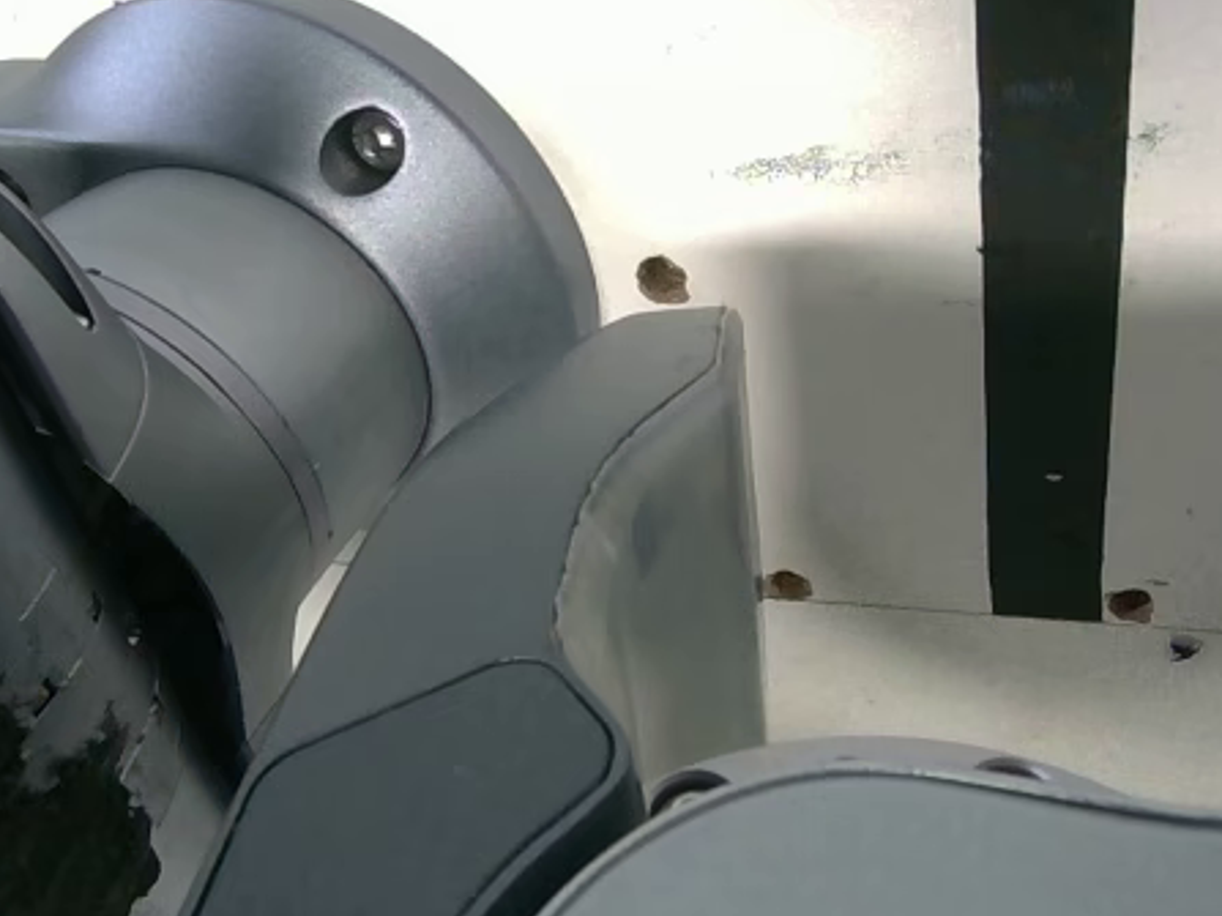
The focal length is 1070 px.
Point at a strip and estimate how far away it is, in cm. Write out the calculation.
Position in the image: (1053, 168)
Edge pixels: (980, 190), (1124, 190)
Size in the image = 1124 - 980 = 144 px
True size: about 2.0 cm
Distance from the camera = focal length * true size / size in the image = 1070 * 2.0 / 144 = 14.9 cm
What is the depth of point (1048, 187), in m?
0.153
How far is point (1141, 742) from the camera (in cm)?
21.6
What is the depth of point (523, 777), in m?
0.067
